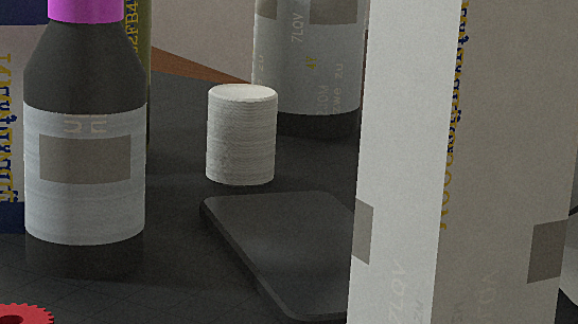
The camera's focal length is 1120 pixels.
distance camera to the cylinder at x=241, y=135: 58.5 centimeters
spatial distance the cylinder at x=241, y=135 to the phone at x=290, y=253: 11.6 centimeters
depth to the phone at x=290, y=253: 48.6 centimeters
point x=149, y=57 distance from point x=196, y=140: 8.0 centimeters
